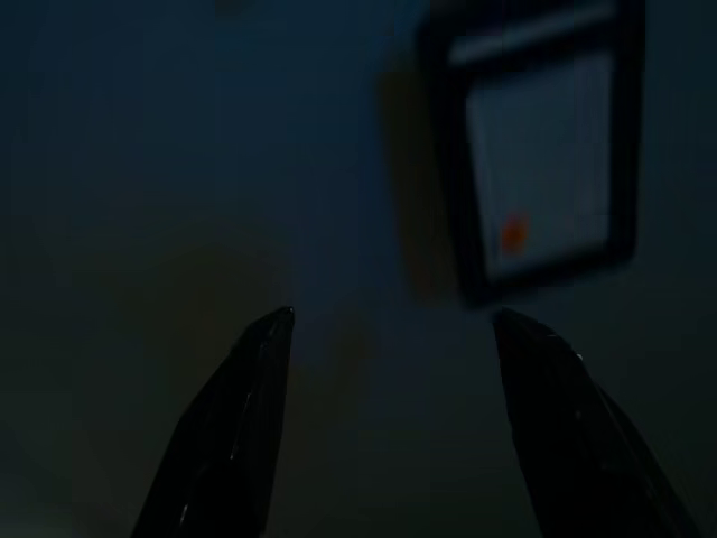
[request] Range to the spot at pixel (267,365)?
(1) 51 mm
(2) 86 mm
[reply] (2) 86 mm
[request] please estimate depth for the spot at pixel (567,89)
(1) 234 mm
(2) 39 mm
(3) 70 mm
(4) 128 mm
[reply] (4) 128 mm
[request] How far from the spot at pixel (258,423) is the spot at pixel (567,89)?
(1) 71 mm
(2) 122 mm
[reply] (2) 122 mm
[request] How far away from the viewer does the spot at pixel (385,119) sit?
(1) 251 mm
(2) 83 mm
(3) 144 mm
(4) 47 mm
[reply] (3) 144 mm
